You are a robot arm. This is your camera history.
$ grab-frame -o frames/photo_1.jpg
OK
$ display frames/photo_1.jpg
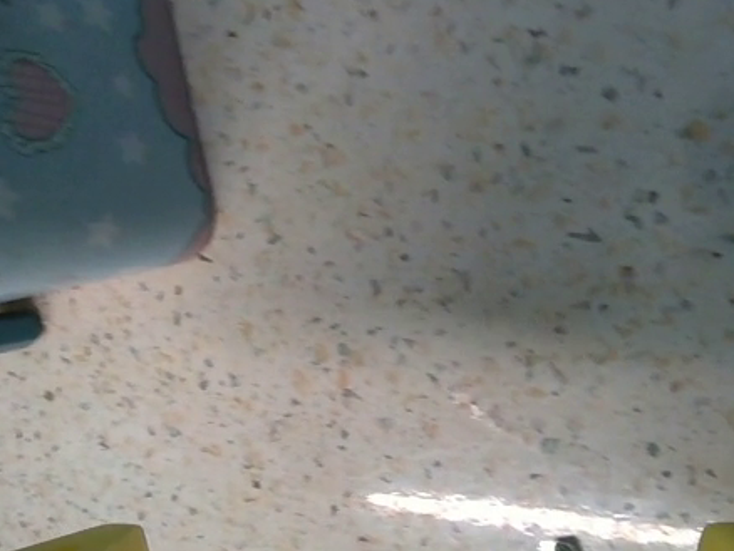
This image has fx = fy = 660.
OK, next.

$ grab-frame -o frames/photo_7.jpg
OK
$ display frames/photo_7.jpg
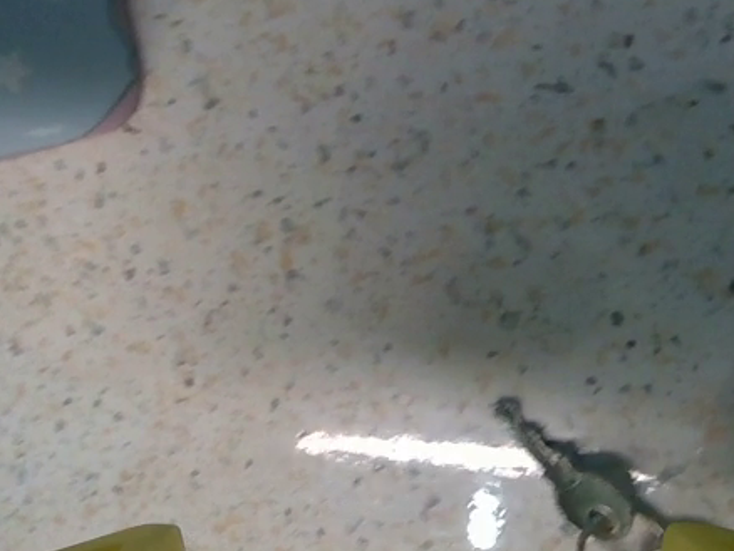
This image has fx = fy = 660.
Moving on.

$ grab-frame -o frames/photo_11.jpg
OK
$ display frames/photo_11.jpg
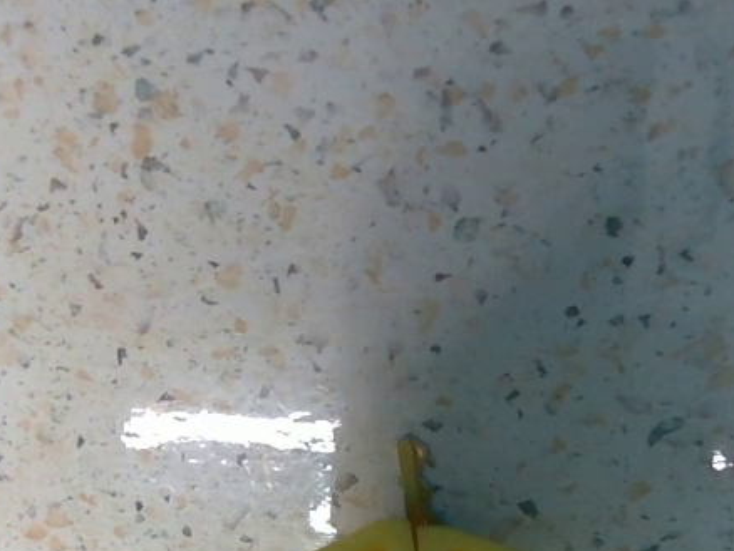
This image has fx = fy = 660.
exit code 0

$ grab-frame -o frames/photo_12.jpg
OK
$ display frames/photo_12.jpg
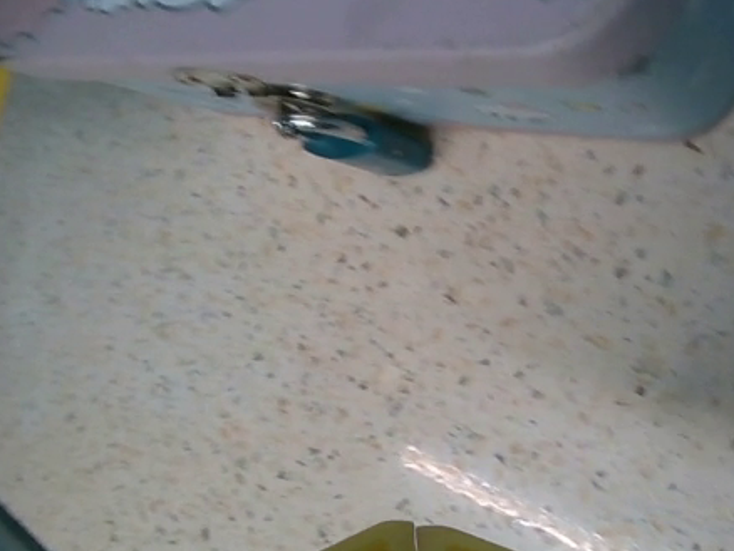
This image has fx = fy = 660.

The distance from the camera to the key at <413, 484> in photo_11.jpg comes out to 9 centimeters.
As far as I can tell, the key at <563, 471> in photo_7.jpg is 11 centimeters from the camera.
